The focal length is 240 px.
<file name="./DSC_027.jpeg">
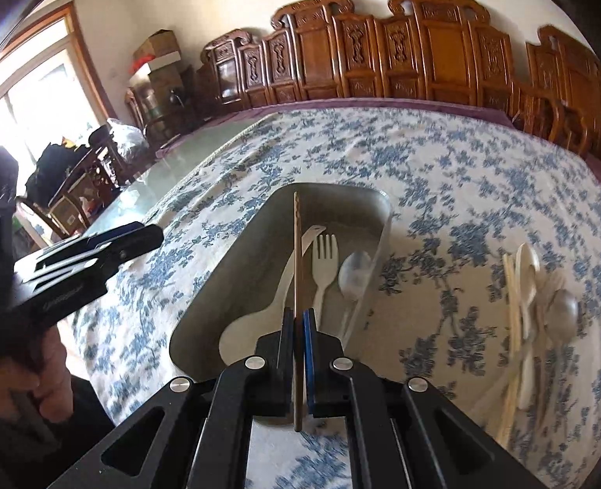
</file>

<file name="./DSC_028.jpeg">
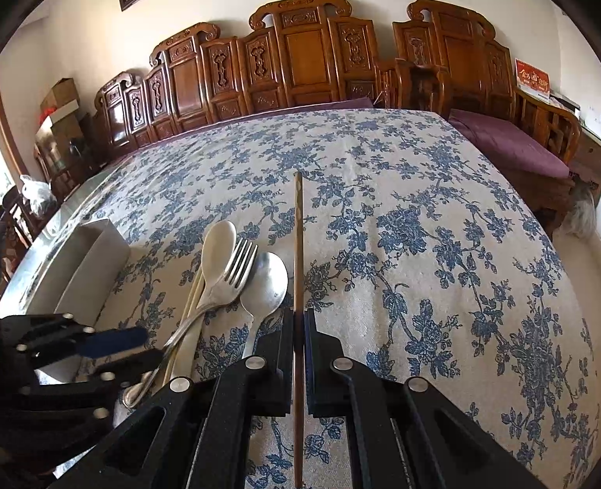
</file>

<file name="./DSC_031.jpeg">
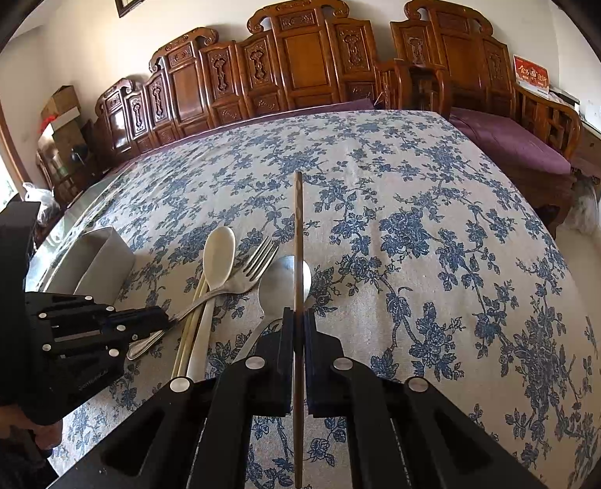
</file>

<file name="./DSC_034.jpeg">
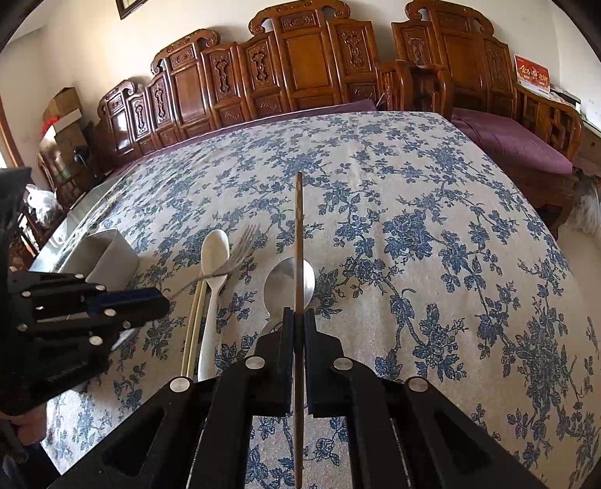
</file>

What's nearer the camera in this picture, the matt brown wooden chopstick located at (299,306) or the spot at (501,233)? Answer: the matt brown wooden chopstick located at (299,306)
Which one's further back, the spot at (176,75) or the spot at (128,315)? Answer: the spot at (176,75)
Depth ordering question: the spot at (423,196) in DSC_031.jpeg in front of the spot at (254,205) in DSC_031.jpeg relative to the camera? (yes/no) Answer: yes
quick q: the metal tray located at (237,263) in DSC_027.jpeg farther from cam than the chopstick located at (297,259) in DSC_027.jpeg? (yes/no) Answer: yes
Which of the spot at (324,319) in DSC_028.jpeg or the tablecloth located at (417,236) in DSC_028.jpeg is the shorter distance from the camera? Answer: the spot at (324,319) in DSC_028.jpeg
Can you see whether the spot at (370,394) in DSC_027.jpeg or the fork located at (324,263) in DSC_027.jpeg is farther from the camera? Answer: the fork located at (324,263) in DSC_027.jpeg
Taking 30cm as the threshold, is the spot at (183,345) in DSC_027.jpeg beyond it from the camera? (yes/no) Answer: no
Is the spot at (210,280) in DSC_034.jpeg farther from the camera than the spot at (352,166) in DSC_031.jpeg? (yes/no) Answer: no
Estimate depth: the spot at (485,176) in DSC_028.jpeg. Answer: 26.0cm
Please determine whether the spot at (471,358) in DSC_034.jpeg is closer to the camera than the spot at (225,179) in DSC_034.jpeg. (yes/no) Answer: yes
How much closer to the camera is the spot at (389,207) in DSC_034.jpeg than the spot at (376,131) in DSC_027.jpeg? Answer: 19.3cm
